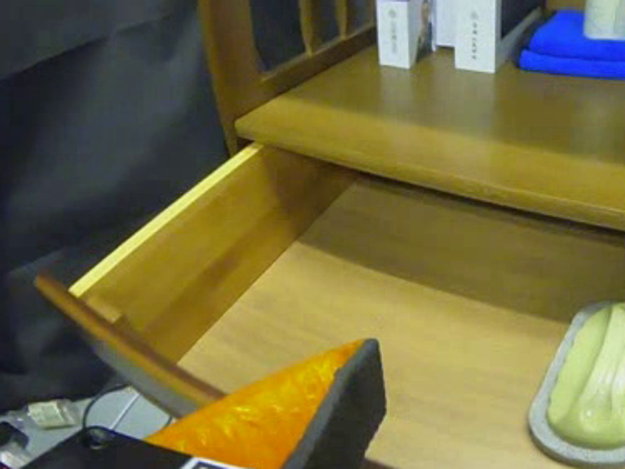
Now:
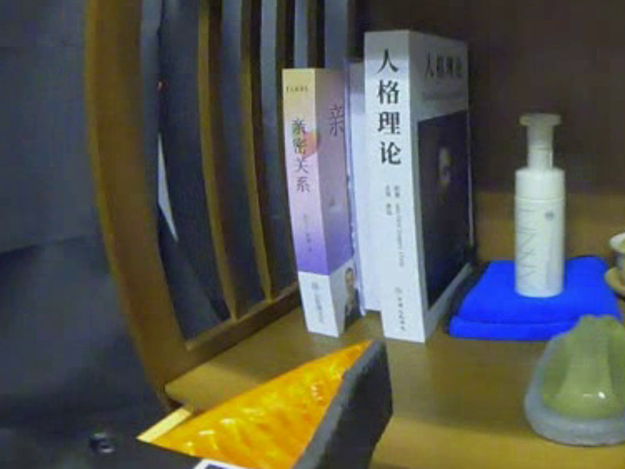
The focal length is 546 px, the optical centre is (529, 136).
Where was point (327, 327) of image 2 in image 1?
[399, 59]
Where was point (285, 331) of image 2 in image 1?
[357, 67]
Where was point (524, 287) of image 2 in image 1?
[592, 30]
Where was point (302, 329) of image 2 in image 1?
[374, 64]
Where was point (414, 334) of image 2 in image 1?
[484, 64]
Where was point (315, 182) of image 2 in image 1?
out of view
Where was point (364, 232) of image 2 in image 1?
out of view
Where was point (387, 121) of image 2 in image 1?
out of view
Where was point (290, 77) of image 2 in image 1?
out of view
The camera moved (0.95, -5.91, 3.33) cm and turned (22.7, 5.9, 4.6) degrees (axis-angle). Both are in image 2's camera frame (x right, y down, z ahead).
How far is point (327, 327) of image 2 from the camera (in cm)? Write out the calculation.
Match in image 1: (399, 59)
Lens distortion: too large to triangulate
Estimated depth: about 38.6 cm
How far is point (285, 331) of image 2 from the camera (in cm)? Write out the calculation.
Match in image 1: (357, 67)
Lens distortion: too large to triangulate
Estimated depth: about 38.8 cm
